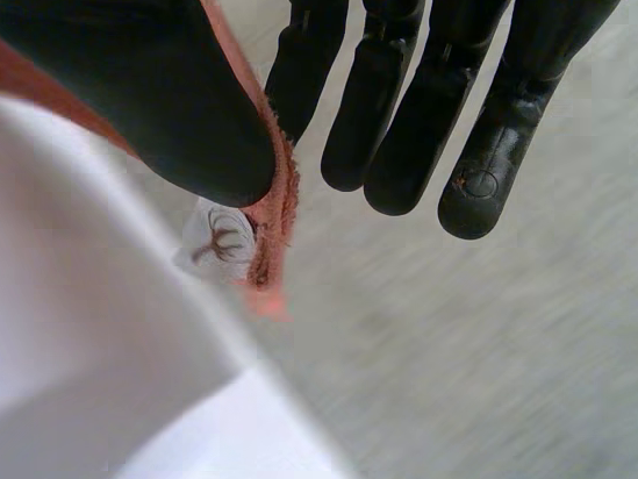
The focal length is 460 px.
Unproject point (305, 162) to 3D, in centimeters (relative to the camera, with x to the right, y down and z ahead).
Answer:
(-1.8, -10.4, 61.6)

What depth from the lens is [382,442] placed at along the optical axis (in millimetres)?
612

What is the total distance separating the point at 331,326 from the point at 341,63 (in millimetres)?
352

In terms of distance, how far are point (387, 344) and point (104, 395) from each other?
0.340 m

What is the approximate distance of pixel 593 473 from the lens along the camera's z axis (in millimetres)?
572

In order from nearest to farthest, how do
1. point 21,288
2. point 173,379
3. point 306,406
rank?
point 21,288
point 173,379
point 306,406

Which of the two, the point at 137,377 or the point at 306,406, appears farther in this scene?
the point at 306,406

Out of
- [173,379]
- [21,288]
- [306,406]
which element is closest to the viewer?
[21,288]

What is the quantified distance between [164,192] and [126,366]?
0.872 ft

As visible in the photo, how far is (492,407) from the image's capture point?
0.590 meters

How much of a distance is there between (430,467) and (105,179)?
58.7cm

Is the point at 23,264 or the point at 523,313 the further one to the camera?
the point at 523,313

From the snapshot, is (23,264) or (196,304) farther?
(196,304)

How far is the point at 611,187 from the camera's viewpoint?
560 mm

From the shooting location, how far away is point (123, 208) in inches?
24.80

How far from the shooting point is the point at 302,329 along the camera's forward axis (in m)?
0.623

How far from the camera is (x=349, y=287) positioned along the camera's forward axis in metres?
0.613

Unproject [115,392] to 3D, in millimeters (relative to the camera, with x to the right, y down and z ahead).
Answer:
(-192, 145, 439)

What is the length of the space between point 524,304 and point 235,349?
0.386m

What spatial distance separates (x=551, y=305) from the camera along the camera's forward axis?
0.575 metres

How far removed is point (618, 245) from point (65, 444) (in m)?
0.628

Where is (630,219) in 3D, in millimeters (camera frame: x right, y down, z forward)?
(388, -25, 558)

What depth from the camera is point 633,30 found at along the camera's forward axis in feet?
1.801
